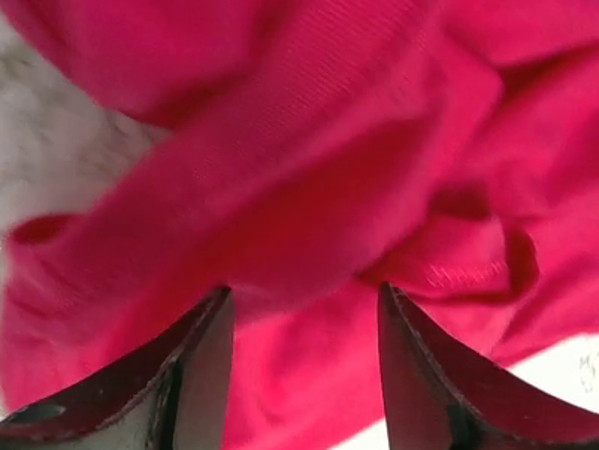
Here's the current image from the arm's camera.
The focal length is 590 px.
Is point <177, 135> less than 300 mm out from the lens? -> Yep.
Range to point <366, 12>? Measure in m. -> Roughly 0.115 m from the viewpoint.
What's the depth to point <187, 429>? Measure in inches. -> 3.7 in, roughly.
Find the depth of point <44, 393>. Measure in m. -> Depth: 0.161 m.
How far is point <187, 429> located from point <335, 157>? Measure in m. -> It comes to 0.071 m.
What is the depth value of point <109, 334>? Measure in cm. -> Roughly 15.3 cm.
